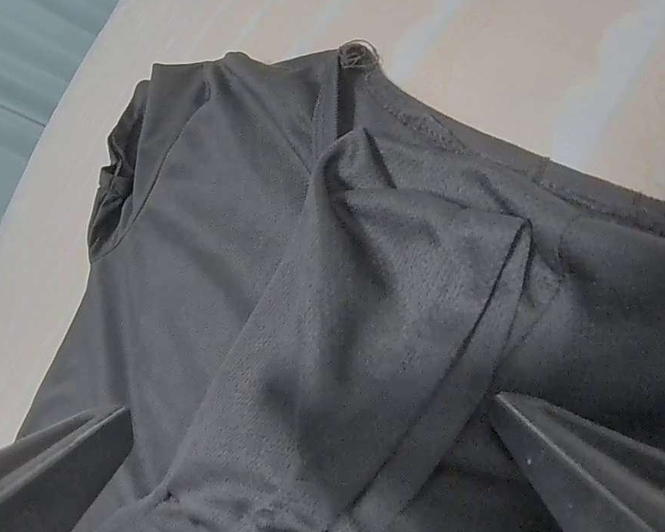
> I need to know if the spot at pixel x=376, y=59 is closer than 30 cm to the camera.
Yes.
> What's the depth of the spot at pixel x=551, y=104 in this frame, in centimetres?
I'd estimate 10.7 cm.
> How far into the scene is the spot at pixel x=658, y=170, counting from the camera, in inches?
The depth is 3.3 in.
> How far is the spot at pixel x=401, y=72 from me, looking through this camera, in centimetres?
Maybe 14.8 cm.
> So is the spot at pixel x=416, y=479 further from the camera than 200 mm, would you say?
No.
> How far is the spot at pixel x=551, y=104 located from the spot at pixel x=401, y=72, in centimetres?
approx 6.5 cm
